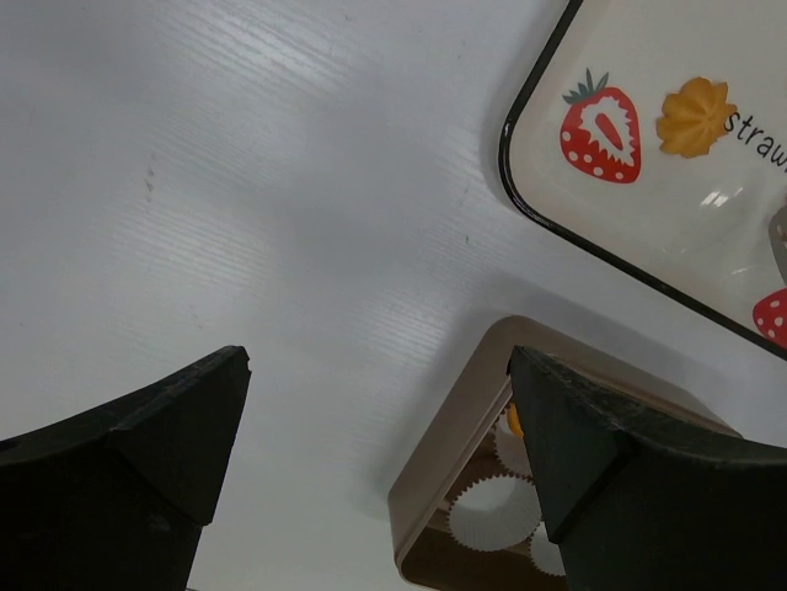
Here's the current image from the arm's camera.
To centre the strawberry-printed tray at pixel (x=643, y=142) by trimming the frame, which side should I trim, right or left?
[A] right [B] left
B
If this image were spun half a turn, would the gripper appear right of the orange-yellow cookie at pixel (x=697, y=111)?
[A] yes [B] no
A
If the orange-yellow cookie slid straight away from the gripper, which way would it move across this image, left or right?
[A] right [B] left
A
